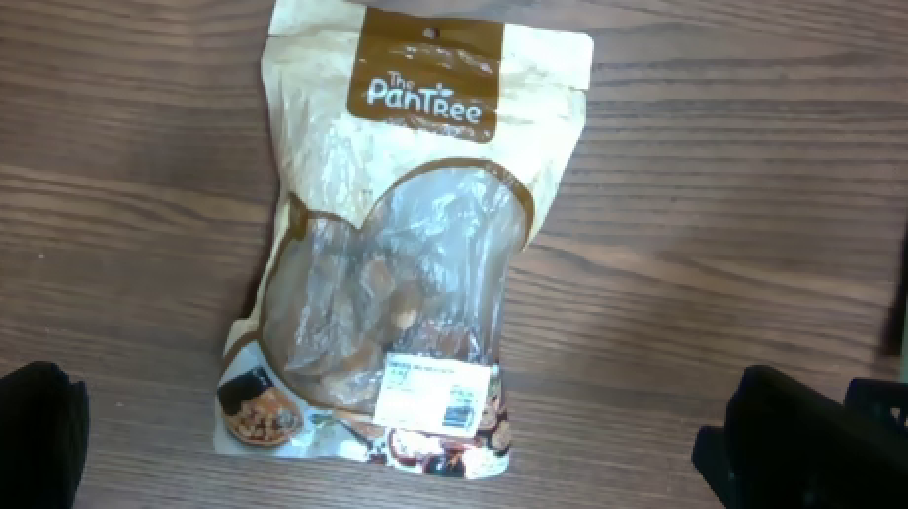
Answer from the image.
Query: Can you tell how far the table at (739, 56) is from the camera? (in cm)
Result: 33.8
Query: How much is the width of the white sticker? (in cm)
Result: 5.1
Query: depth from camera for the white sticker
(in cm)
Result: 29.6
Query: What is the Euclidean distance between the table and the white sticker at (437, 397)? (in cm)
Result: 23.7
